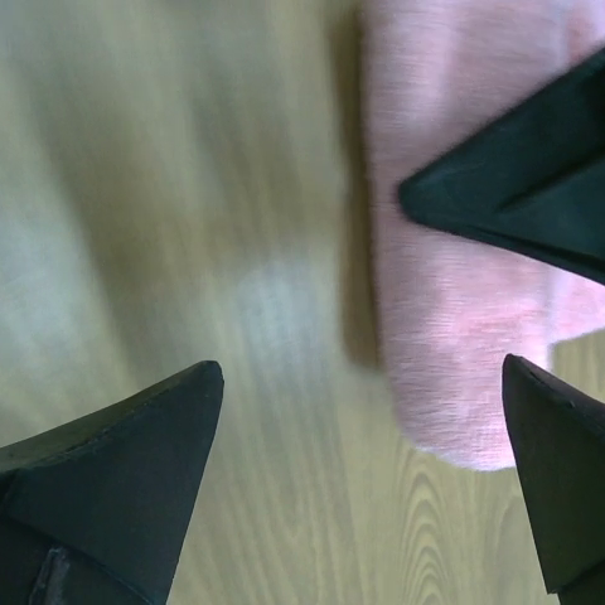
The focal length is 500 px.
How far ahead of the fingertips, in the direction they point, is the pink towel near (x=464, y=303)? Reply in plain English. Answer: Counting only the direction the gripper points, the pink towel near (x=464, y=303) is ahead of the jaw tips by 1.3 inches.
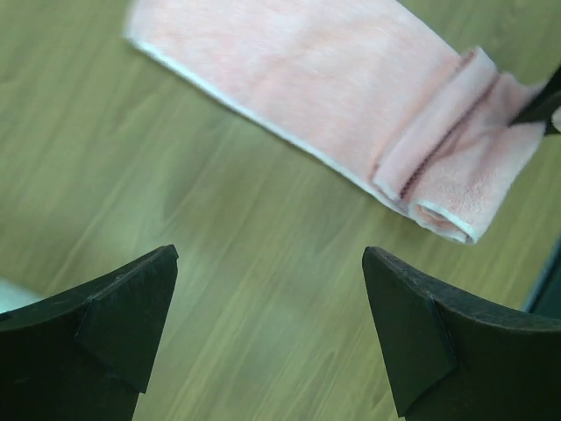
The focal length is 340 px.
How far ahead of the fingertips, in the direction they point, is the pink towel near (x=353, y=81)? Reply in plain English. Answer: Counting only the direction the gripper points, the pink towel near (x=353, y=81) is ahead of the jaw tips by 9.2 inches.
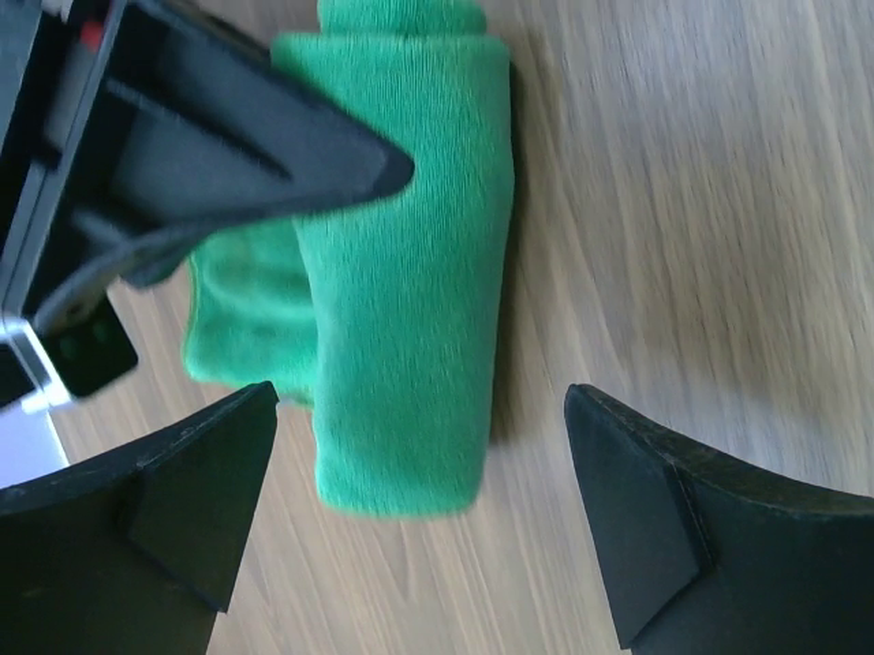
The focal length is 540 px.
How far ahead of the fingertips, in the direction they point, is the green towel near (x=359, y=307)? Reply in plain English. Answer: Counting only the direction the gripper points, the green towel near (x=359, y=307) is ahead of the jaw tips by 1.2 inches.
